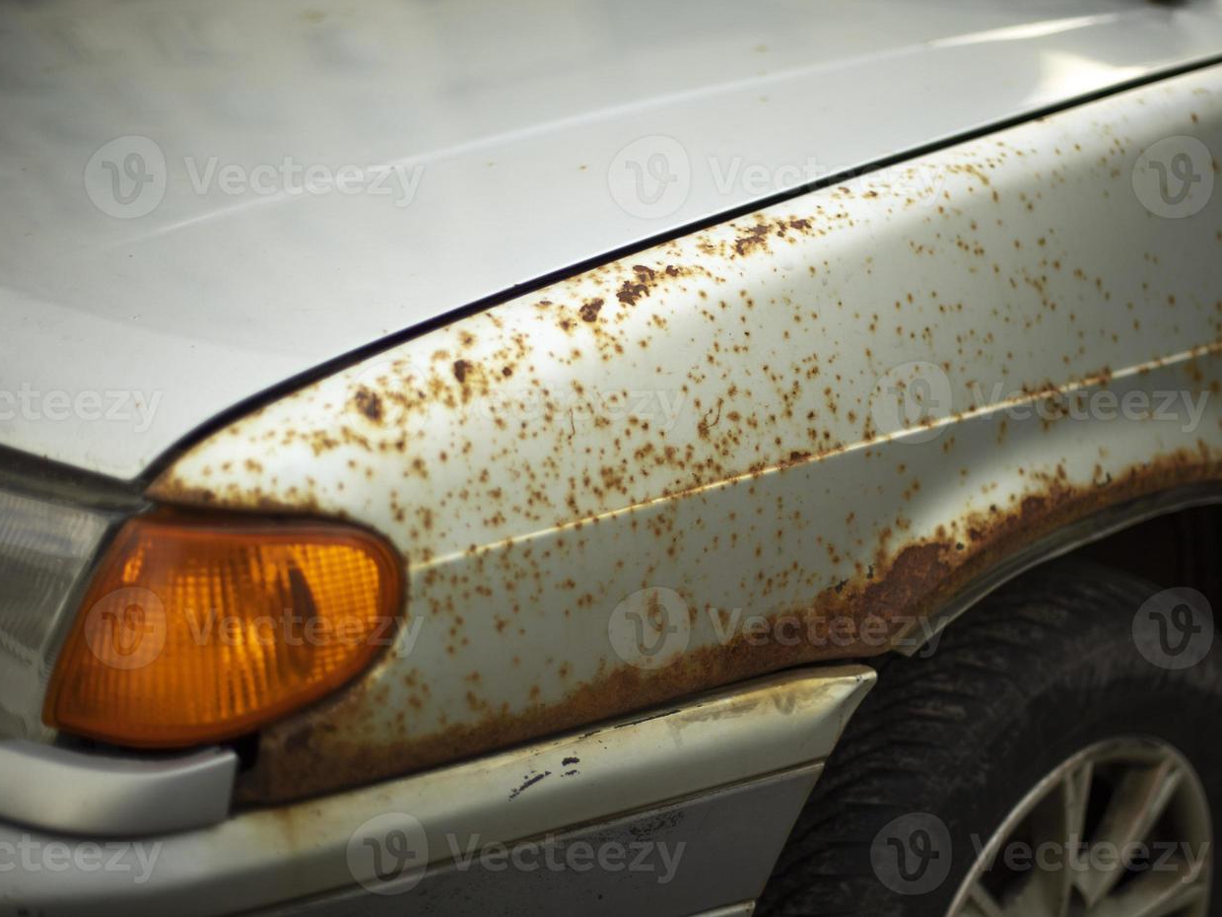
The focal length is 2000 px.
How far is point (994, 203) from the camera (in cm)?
152.9
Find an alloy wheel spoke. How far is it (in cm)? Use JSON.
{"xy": [1126, 826], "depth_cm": 173.2}
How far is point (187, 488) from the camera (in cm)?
130.3
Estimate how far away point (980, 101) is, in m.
1.626
